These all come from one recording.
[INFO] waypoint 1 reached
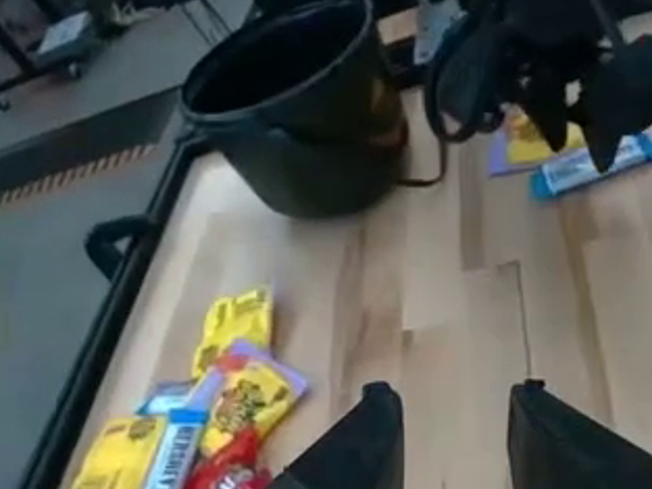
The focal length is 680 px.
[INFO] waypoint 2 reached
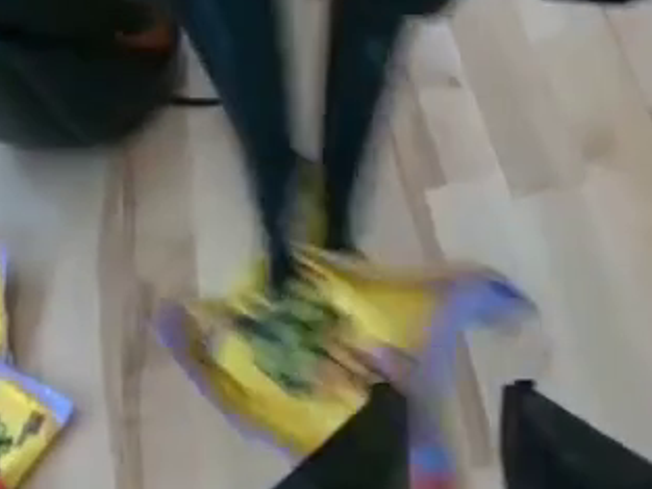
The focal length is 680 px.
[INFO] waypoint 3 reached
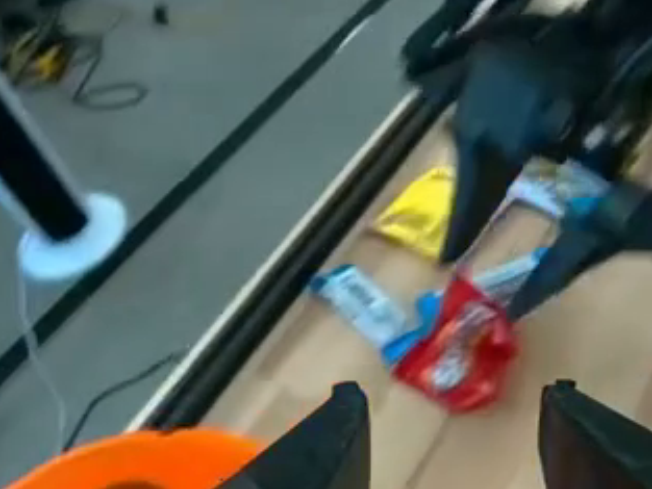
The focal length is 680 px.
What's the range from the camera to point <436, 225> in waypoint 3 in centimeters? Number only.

47.1

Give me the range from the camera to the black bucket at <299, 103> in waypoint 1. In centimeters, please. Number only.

49.8

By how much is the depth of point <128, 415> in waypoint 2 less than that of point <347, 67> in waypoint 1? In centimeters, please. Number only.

16.1

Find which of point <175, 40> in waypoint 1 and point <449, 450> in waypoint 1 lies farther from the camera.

point <175, 40> in waypoint 1

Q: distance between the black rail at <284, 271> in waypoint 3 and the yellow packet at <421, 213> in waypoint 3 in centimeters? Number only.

10.6

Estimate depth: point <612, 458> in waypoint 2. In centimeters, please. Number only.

7.3

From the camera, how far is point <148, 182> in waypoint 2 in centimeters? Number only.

42.2

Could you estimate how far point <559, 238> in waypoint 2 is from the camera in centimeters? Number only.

33.5

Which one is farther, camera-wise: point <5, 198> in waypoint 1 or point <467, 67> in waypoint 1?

point <5, 198> in waypoint 1

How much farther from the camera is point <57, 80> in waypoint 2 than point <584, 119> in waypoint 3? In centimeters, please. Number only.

12.2

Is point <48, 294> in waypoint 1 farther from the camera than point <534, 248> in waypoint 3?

yes

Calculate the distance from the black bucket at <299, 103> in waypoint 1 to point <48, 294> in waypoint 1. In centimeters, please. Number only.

225.1

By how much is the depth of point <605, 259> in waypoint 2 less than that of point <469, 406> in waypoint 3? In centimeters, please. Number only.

5.3

